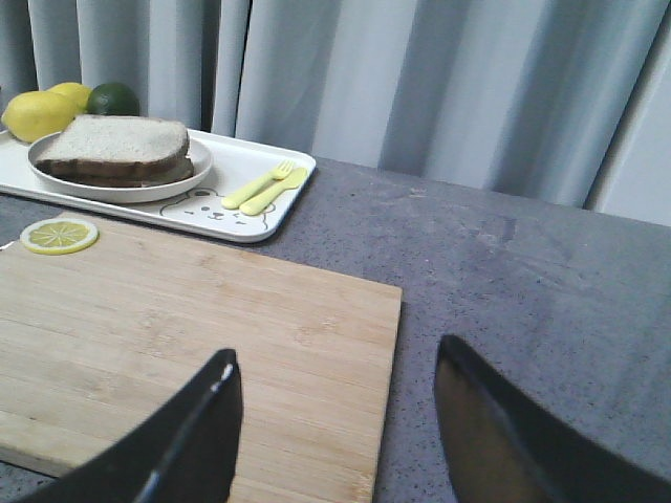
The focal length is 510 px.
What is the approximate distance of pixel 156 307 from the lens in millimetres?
389

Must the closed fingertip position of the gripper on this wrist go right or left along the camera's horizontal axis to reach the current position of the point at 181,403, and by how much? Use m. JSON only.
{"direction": "left", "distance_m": 0.028}

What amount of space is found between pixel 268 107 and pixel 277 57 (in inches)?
2.93

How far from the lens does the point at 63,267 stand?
1.362ft

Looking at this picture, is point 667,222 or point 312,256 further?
point 667,222

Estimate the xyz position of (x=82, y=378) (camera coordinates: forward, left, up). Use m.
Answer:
(0.320, 0.154, -0.086)

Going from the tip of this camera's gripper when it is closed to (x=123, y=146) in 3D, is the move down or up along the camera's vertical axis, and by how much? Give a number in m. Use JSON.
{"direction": "up", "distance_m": 0.132}

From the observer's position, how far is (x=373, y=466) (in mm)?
295

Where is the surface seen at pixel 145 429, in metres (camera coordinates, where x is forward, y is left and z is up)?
(0.081, 0.029, -0.029)

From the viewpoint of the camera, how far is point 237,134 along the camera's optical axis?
794 millimetres

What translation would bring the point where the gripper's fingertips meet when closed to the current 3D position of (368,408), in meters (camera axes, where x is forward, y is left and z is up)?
(0.215, -0.020, -0.076)

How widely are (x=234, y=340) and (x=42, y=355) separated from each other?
12.1 centimetres

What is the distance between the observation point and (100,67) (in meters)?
0.782

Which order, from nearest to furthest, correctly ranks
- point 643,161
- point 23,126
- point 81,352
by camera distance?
point 81,352 → point 23,126 → point 643,161

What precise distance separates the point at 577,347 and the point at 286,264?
0.262m

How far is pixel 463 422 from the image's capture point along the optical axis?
0.093 m

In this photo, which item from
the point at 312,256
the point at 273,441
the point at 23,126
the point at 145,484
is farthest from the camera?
the point at 23,126

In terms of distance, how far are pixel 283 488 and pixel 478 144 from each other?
0.593 meters

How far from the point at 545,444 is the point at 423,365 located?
336 mm

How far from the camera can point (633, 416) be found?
383mm

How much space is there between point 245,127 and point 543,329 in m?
0.514

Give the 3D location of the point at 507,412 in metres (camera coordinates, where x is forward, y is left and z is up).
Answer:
(0.081, -0.027, -0.027)

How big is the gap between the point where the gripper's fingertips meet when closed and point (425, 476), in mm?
230

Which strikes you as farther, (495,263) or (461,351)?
(495,263)

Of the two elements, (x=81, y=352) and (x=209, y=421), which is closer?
(x=209, y=421)

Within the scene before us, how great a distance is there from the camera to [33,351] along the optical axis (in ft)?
1.095

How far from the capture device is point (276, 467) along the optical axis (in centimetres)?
28.5
